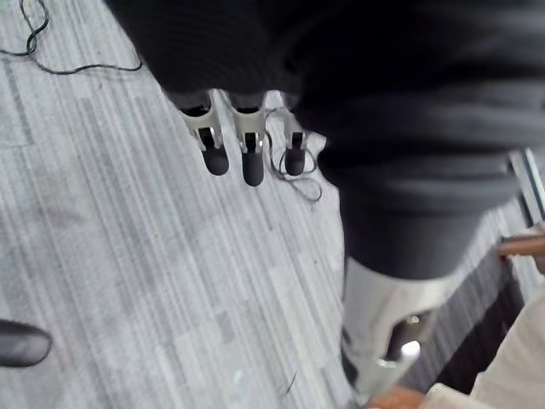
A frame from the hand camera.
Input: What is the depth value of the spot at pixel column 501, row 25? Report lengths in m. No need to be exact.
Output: About 0.04 m
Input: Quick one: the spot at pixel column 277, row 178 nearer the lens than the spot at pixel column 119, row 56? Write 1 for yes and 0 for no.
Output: 0
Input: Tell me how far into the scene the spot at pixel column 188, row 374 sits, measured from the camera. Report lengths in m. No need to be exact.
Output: About 0.60 m
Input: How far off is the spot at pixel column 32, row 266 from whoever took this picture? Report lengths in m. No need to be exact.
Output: About 0.50 m
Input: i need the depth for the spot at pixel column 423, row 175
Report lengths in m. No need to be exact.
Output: About 0.05 m
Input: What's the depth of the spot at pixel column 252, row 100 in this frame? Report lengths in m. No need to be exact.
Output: About 0.12 m
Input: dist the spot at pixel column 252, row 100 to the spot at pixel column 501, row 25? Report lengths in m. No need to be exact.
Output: About 0.09 m
